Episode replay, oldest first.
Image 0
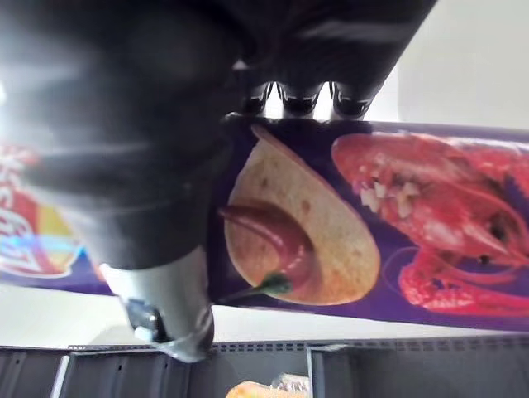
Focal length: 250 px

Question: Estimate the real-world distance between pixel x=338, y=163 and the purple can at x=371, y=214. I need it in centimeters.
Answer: Around 2.0 centimetres.

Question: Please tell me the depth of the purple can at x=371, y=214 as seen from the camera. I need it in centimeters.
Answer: Around 8.2 centimetres.

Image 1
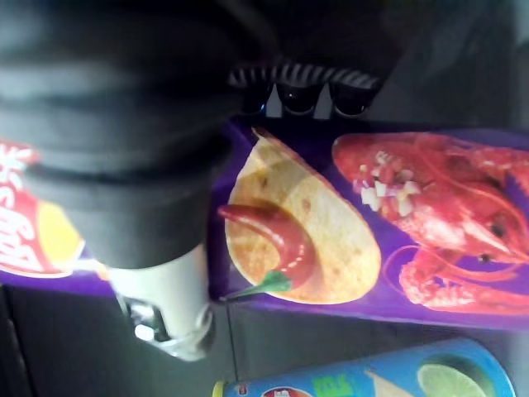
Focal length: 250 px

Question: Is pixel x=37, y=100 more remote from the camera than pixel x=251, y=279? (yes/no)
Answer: No.

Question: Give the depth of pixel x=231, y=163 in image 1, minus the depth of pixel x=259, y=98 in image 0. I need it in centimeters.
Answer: -2.5 centimetres.

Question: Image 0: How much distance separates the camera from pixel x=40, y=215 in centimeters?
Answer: Around 8.3 centimetres.

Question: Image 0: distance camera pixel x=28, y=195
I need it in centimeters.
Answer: Around 8.0 centimetres.

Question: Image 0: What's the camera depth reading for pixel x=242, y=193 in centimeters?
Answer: Around 8.6 centimetres.

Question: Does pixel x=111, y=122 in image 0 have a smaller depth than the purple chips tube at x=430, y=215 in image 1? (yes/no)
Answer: Yes.

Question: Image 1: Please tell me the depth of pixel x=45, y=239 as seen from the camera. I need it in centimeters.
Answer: Around 7.8 centimetres.

